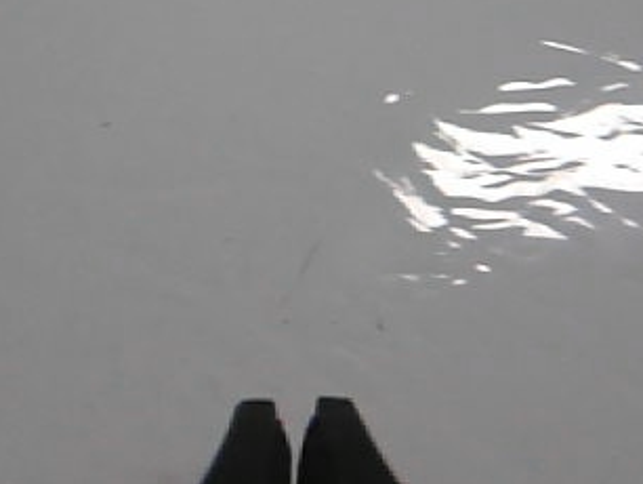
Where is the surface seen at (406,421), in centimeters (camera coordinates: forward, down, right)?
(20.8, 3.5, 1.7)

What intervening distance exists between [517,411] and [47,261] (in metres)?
0.11

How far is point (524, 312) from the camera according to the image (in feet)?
0.70

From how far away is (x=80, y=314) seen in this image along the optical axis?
223 mm

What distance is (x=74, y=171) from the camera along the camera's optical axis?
9.29 inches

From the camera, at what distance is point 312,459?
0.11 m

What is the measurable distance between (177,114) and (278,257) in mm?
44

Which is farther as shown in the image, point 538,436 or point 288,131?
point 288,131

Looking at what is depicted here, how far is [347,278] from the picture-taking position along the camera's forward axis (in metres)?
0.22

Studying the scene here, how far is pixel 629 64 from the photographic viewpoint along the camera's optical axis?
0.23 meters

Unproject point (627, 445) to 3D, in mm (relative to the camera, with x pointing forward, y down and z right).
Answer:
(201, 38, 58)

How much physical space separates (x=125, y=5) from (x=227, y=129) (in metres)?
0.04

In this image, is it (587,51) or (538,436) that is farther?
(587,51)

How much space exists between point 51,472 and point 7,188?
0.07 meters

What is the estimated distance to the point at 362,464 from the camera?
0.10m

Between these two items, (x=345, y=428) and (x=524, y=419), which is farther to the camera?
(x=524, y=419)

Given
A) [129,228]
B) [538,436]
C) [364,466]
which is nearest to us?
[364,466]

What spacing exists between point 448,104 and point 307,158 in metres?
0.03

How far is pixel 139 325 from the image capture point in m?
0.22

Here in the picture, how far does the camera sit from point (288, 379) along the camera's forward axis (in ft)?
0.70

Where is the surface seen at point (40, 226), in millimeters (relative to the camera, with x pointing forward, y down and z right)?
(231, -4, -63)

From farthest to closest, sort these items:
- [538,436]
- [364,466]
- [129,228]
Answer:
[129,228] → [538,436] → [364,466]
